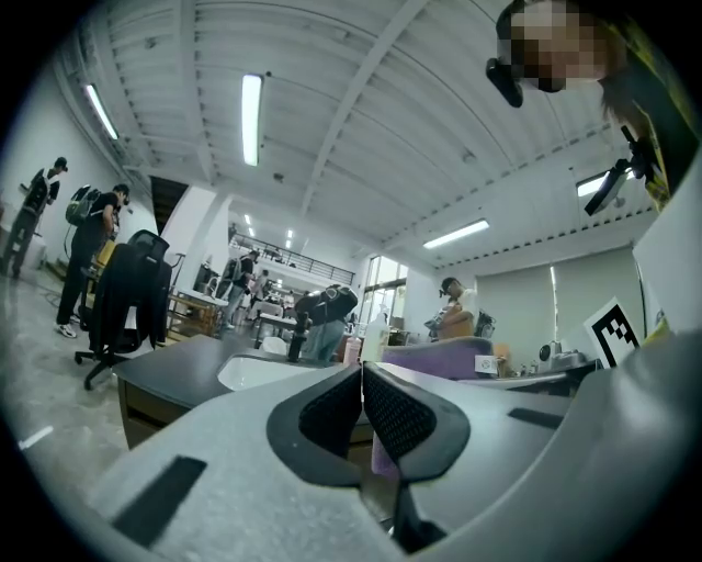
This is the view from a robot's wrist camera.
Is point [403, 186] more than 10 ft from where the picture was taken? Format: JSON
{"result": false}
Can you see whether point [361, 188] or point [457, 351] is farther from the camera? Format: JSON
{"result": "point [361, 188]"}
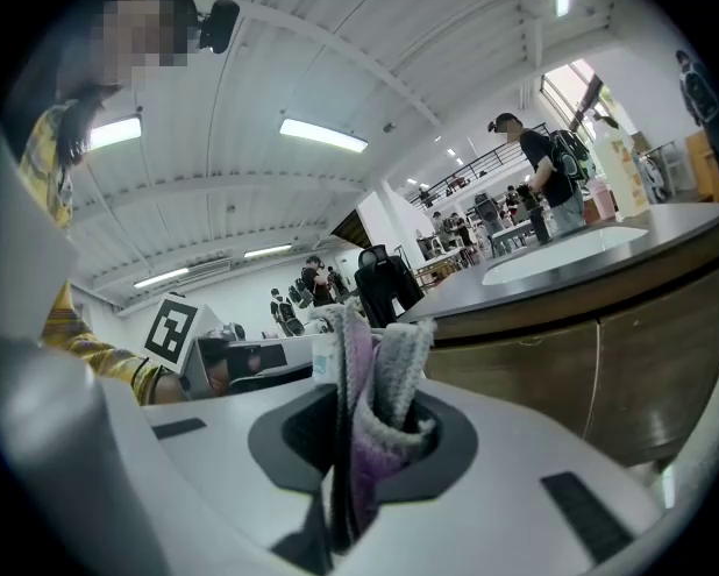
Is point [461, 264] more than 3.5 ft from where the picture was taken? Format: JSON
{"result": true}
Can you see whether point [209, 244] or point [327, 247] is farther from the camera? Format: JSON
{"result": "point [327, 247]"}
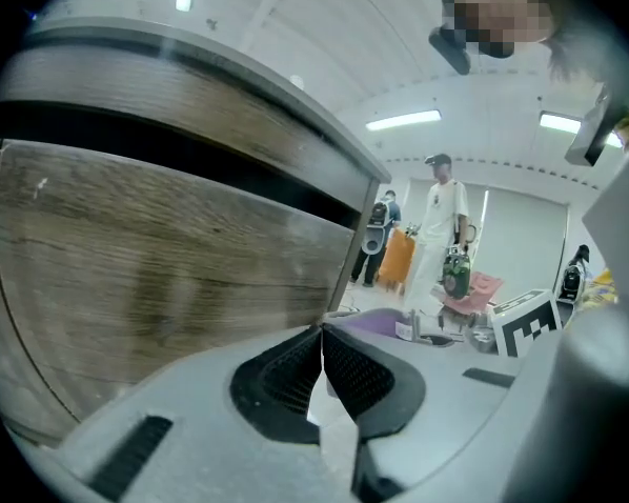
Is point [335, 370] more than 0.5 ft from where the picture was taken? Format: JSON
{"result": false}
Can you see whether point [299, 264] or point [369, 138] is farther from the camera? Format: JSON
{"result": "point [369, 138]"}
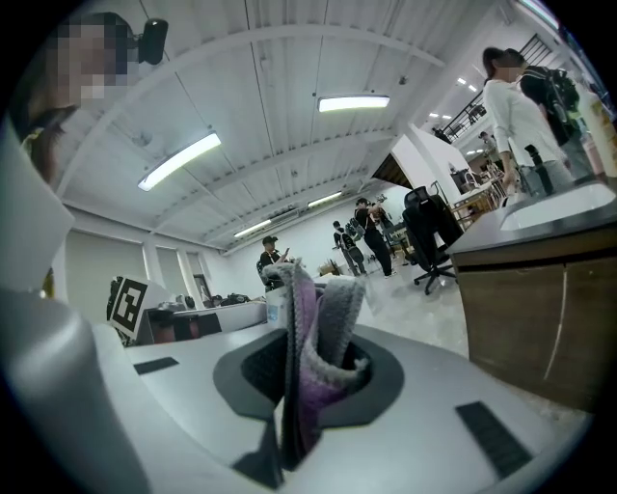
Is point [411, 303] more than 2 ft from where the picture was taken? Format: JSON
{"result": true}
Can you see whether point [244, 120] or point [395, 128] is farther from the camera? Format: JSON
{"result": "point [395, 128]"}
